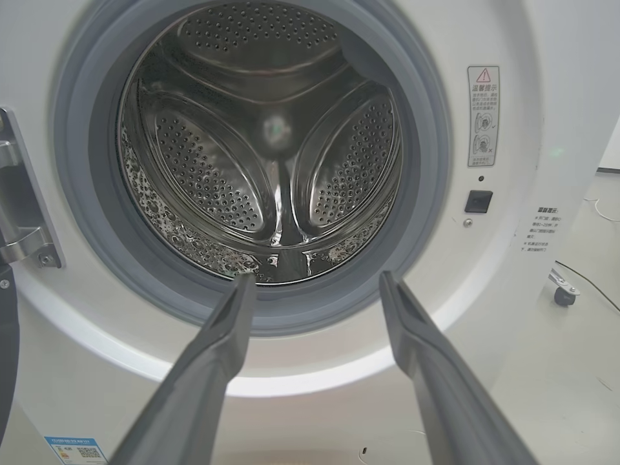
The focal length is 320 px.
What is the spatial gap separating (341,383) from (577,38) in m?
0.371

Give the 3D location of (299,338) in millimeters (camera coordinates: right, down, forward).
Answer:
(-10, 118, 345)

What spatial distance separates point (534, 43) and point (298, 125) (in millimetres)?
384

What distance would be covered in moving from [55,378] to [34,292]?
118 mm

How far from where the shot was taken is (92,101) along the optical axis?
0.228 metres

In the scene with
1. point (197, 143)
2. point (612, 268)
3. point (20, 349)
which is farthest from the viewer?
point (612, 268)

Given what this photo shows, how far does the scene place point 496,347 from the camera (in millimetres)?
343

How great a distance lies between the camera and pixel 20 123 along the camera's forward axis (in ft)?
0.744

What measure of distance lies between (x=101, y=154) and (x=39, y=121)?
0.152 ft

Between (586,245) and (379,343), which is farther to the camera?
(586,245)

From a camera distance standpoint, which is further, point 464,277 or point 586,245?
point 586,245

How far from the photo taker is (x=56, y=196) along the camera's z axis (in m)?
0.253

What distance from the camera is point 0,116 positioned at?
22.1 centimetres

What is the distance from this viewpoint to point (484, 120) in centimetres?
24.6

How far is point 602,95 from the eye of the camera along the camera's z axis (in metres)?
0.228

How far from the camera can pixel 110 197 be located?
0.281 m

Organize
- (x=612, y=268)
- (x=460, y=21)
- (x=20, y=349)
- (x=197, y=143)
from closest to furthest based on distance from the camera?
1. (x=460, y=21)
2. (x=20, y=349)
3. (x=197, y=143)
4. (x=612, y=268)

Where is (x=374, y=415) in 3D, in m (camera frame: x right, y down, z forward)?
(0.086, 0.244, 0.404)

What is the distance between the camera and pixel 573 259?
3.826 ft

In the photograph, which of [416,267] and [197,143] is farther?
[197,143]

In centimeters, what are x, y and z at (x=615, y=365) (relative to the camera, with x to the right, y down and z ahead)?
(75.5, 32.9, 72.2)

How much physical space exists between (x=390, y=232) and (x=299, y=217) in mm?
350

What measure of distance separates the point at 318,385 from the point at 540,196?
0.293 metres
